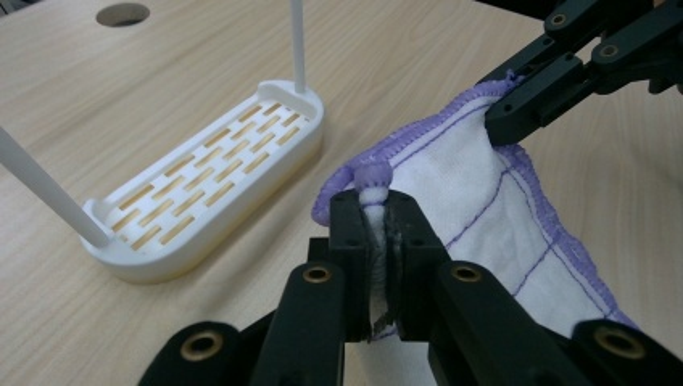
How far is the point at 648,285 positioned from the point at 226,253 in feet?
0.819

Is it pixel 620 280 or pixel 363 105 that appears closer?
pixel 620 280

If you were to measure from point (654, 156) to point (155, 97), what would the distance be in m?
0.397

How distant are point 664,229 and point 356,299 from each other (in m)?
0.263

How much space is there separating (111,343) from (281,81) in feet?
0.624

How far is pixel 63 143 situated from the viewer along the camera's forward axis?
0.788 ft

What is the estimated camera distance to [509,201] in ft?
0.456

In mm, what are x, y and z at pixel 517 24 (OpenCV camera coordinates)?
(196, -188, 386)

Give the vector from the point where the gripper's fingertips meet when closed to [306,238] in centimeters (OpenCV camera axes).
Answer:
(-3.0, 2.0, 9.5)

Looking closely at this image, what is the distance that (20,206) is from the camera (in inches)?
8.23

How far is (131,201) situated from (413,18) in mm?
331

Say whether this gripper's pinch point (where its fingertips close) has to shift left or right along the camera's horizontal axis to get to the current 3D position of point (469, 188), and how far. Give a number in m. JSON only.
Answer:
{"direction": "right", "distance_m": 0.033}

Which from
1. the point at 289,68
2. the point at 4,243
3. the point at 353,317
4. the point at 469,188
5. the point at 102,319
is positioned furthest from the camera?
the point at 289,68

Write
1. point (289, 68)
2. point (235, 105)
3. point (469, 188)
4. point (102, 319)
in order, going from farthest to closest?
point (289, 68), point (235, 105), point (102, 319), point (469, 188)

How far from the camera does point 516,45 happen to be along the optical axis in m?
0.359

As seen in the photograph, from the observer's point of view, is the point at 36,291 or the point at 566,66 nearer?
the point at 566,66

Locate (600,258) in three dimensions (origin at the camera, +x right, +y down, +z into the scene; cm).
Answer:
(16.0, 4.0, 21.5)

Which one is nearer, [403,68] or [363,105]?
[363,105]

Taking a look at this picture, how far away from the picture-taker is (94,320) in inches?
6.83

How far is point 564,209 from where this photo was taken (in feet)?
0.774

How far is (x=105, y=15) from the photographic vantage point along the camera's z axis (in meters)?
0.346

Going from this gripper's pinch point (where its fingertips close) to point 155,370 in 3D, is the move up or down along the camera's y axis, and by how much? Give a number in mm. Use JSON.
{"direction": "down", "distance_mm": 18}

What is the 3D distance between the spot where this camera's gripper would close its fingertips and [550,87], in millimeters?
87

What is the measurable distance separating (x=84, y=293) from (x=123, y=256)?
0.038 metres

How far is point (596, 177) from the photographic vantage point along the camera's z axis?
0.839 ft

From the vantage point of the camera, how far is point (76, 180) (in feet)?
0.731

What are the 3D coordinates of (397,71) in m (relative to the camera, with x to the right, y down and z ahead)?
(0.050, -0.111, 0.317)
